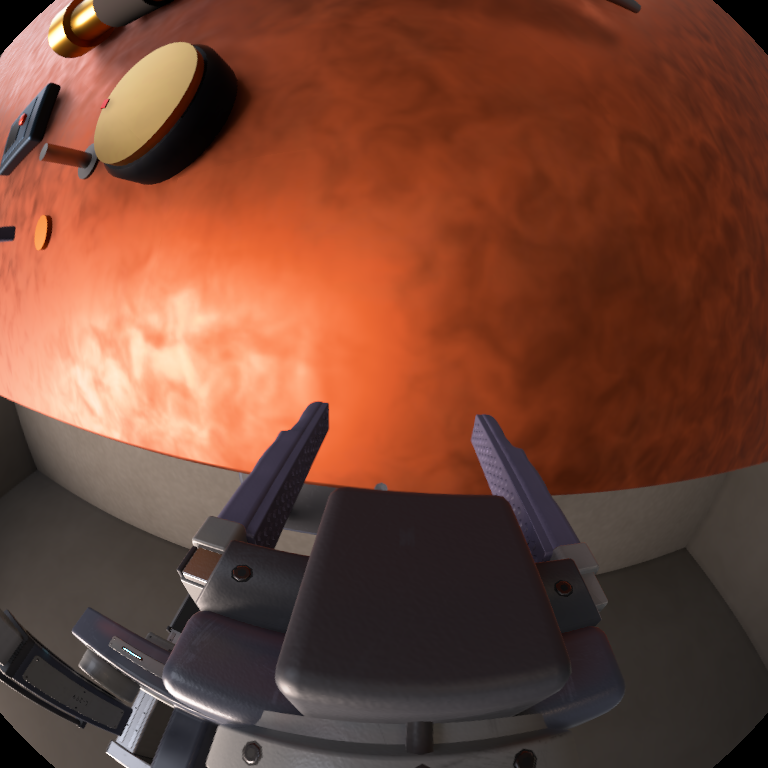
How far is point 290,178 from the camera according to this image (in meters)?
0.223

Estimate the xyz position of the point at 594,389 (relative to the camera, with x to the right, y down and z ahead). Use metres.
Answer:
(0.224, 0.006, 0.270)

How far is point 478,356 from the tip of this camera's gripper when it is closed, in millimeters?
134

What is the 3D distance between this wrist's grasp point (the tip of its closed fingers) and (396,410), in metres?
0.122

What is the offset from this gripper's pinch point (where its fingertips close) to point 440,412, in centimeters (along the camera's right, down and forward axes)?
(4.4, 0.6, 12.0)

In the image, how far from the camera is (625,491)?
1.310 metres

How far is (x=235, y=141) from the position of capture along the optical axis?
0.209m

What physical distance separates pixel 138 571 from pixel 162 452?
2.070 metres

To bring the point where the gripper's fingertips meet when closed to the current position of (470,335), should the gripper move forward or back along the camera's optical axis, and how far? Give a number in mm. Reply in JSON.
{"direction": "forward", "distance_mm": 95}

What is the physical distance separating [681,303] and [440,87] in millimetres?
354

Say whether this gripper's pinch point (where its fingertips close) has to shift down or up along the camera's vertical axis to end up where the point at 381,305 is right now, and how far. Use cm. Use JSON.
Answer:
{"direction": "up", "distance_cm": 8.9}

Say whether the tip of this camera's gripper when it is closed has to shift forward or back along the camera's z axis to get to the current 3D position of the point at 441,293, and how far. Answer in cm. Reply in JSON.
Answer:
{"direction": "forward", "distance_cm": 8.5}

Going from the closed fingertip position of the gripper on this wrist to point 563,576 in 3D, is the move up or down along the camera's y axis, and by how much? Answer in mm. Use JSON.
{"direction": "down", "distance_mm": 21}

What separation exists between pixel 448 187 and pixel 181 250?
0.269 meters

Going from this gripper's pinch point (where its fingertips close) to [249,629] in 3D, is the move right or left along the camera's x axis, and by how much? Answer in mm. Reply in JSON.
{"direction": "left", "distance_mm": 33}

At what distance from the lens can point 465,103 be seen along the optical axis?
19.0 cm

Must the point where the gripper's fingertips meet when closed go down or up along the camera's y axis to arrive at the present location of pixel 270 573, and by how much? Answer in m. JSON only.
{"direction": "down", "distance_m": 0.017}

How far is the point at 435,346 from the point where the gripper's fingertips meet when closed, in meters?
0.120

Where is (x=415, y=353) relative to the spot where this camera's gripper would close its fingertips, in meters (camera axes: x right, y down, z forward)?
(0.018, -0.048, 0.103)

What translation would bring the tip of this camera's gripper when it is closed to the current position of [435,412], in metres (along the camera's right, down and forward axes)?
(0.039, 0.006, 0.120)
